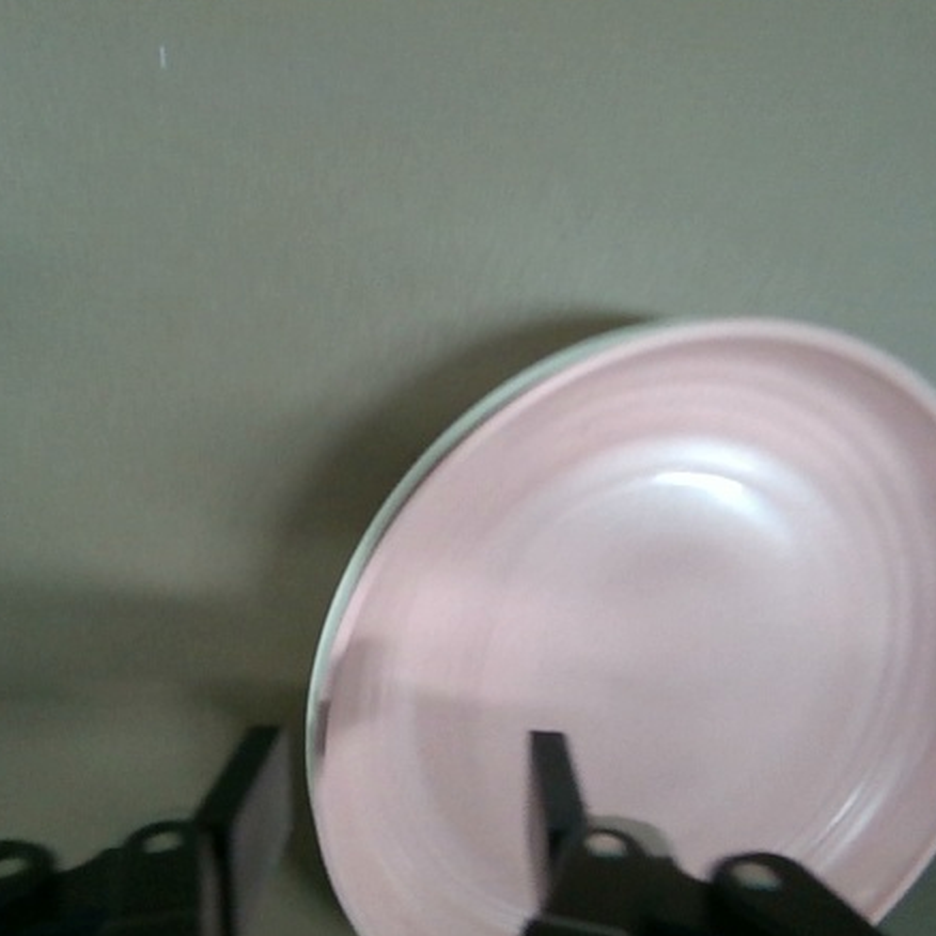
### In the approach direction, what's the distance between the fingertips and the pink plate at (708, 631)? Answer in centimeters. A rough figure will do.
6

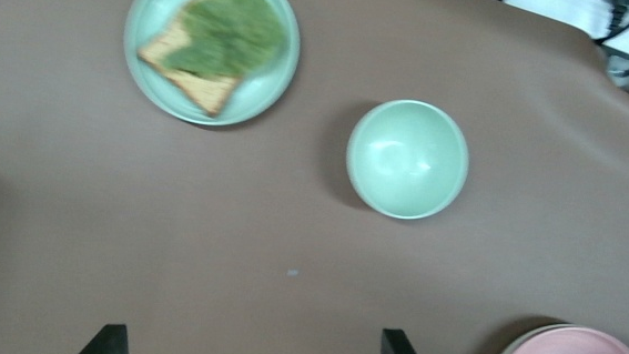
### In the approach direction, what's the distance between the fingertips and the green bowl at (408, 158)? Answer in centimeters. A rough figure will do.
37

